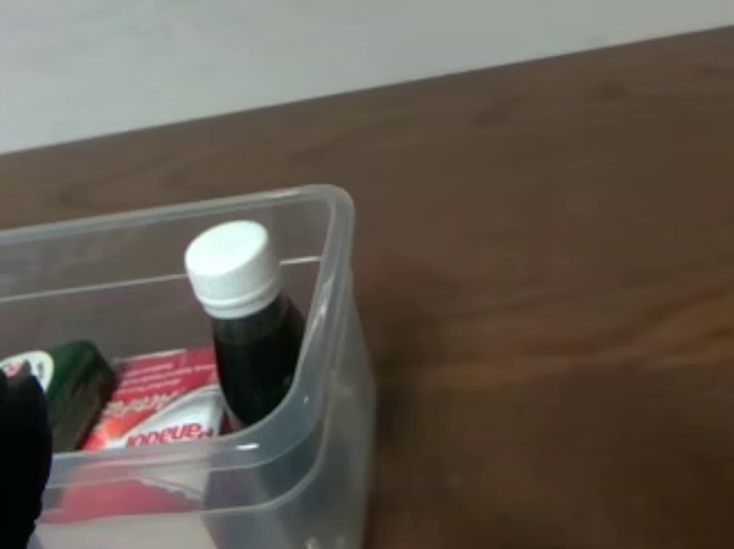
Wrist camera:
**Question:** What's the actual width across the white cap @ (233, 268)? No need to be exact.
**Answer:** 3 cm

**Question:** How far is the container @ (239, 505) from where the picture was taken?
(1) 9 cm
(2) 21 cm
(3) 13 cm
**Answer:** (2) 21 cm

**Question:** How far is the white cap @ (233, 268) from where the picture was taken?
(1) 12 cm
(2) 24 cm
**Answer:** (2) 24 cm

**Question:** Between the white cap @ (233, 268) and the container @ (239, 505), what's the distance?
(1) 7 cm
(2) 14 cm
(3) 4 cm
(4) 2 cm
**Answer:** (1) 7 cm

